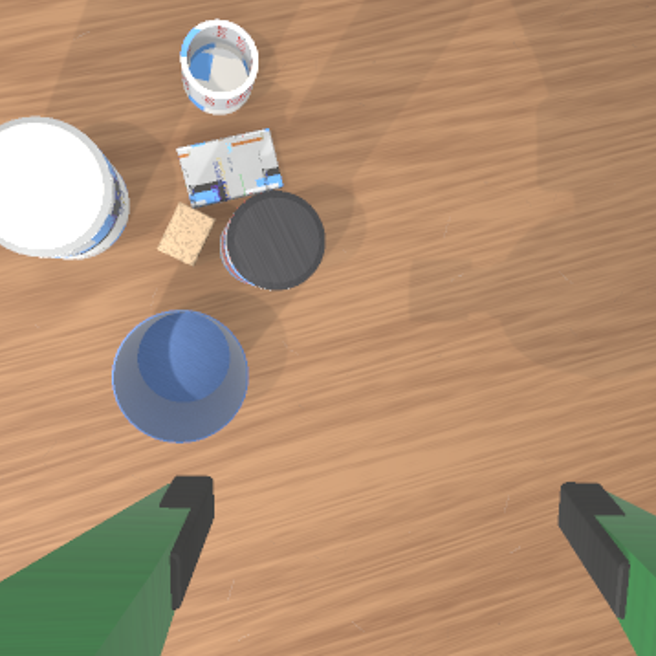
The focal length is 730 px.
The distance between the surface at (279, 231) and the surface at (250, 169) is 13 cm.
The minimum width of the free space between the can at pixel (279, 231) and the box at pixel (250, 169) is 1 cm.
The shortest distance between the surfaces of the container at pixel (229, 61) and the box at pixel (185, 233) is 7 cm.
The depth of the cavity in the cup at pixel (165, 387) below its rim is 9 cm.
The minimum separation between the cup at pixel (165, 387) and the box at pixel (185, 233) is 3 cm.
